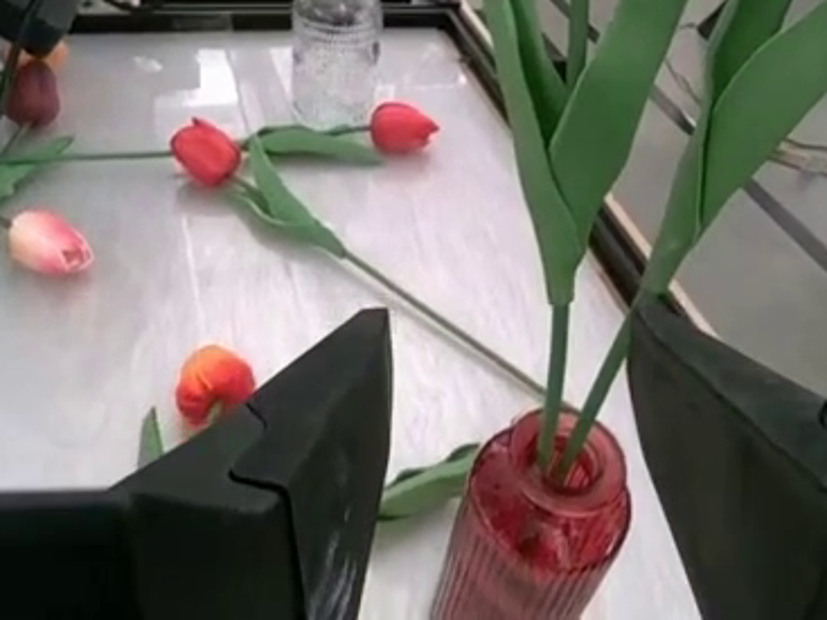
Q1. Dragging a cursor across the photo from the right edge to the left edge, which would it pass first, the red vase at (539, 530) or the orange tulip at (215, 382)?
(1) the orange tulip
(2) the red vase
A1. 2

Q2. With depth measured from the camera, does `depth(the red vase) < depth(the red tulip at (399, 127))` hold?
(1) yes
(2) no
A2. 1

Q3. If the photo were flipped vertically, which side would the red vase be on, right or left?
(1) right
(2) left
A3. 1

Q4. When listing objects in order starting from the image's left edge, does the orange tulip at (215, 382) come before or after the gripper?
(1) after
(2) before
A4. 2

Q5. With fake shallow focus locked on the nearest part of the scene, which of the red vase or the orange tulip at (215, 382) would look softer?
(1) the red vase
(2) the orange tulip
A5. 2

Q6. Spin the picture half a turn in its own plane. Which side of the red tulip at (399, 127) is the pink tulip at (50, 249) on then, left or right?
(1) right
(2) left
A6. 1

